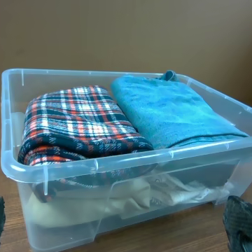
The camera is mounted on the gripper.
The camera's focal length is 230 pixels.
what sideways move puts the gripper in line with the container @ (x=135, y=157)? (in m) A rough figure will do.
0.02 meters to the right
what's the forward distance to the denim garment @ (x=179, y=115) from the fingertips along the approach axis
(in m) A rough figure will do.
0.25 meters
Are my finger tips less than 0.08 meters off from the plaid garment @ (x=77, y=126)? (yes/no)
No
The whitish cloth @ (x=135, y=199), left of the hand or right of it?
Right
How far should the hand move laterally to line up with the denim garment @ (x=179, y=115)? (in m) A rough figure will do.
0.10 meters to the right
